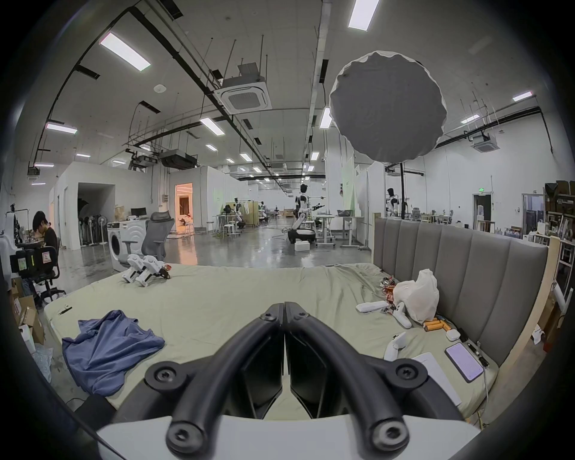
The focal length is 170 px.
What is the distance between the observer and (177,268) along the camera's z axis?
1142mm

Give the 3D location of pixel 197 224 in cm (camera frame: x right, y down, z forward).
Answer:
(-384.0, -26.6, 658.9)

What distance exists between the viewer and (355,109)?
92.7 centimetres

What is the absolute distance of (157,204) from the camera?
6.06 meters

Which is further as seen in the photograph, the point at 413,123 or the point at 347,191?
the point at 347,191

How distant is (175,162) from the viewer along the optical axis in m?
5.80

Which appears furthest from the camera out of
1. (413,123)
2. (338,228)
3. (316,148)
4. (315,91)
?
(316,148)

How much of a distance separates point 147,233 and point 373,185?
153.66 inches

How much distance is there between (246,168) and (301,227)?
177.24 inches

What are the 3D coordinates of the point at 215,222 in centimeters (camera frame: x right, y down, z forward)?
(-306.0, -33.9, 674.7)

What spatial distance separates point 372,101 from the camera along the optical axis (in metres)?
0.83

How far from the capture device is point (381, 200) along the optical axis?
8.625 ft

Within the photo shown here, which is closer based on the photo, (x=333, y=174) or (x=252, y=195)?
(x=333, y=174)

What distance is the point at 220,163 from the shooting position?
7.06 m

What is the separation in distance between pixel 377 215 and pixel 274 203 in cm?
624.5

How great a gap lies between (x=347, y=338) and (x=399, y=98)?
4.366 ft

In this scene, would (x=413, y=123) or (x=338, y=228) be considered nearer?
(x=413, y=123)

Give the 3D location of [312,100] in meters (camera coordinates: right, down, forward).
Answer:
(0.738, -3.855, 4.088)

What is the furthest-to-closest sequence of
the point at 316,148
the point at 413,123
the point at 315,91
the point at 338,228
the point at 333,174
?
the point at 316,148 → the point at 333,174 → the point at 338,228 → the point at 315,91 → the point at 413,123

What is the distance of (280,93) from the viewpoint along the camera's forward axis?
15.277 feet

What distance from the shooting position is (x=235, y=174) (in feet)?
24.09

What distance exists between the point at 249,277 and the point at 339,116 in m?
1.28

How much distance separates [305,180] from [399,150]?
20.678ft
